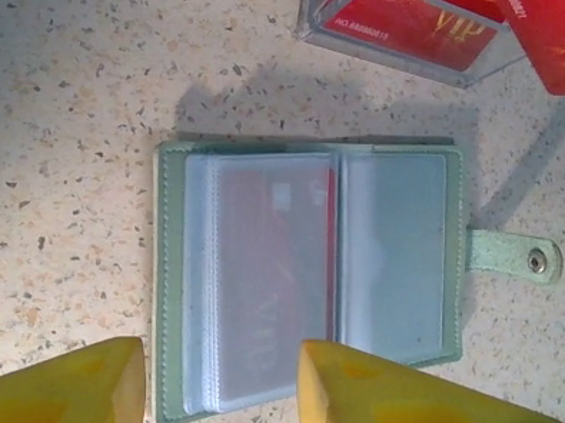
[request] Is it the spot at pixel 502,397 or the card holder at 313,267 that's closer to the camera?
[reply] the card holder at 313,267
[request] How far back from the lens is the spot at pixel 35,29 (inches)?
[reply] 6.7 inches
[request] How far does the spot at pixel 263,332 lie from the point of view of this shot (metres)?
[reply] 0.216 metres
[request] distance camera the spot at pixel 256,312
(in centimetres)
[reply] 21.4 centimetres
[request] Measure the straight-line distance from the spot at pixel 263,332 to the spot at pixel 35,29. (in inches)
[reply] 5.4 inches
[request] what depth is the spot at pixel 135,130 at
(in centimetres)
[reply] 19.3 centimetres
